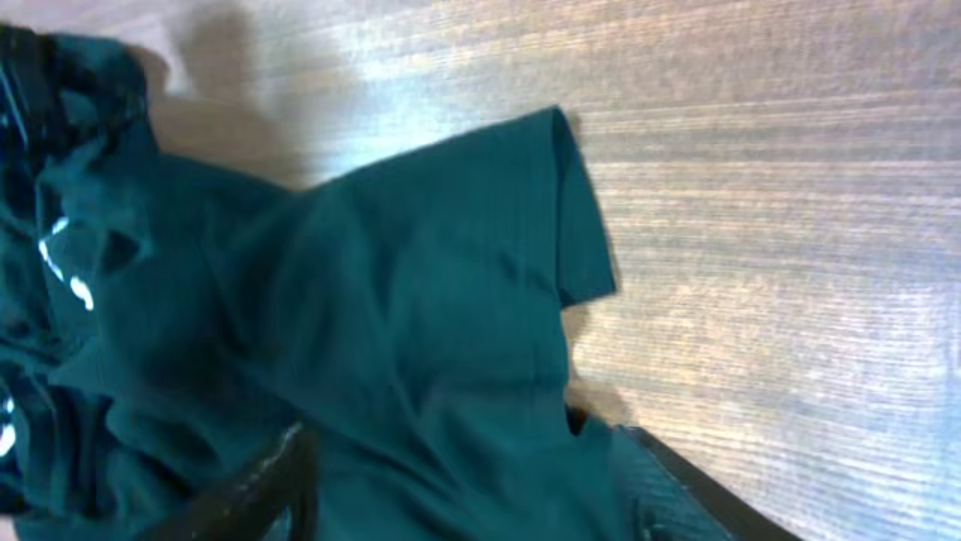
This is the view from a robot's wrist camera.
### how far till the fingertips are even with the dark fabric at (x=341, y=307)
Answer in a sentence.
The axial distance from the jaws to the dark fabric at (x=341, y=307) is 15.9 cm.

### How big is the sideways gap from the hand to the dark fabric at (x=341, y=307), and which way? Answer in a sentence.
The TCP must translate sideways to align with the dark fabric at (x=341, y=307), by 7.4 cm to the left.

